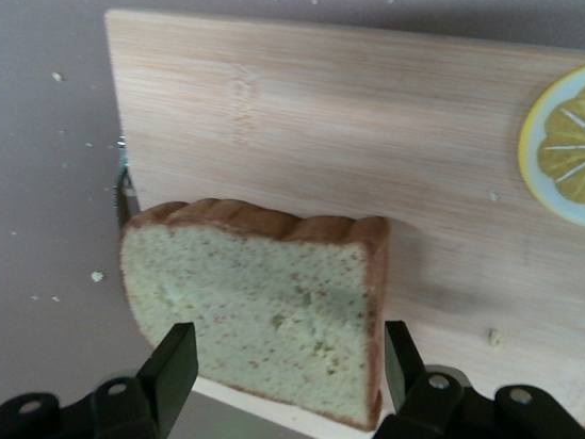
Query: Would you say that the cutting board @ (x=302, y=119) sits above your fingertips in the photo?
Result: yes
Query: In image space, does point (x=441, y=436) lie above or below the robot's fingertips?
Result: below
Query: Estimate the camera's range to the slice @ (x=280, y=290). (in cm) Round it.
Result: 19
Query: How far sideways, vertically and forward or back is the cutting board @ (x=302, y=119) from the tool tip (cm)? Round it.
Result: 0 to the right, then 9 up, then 2 forward
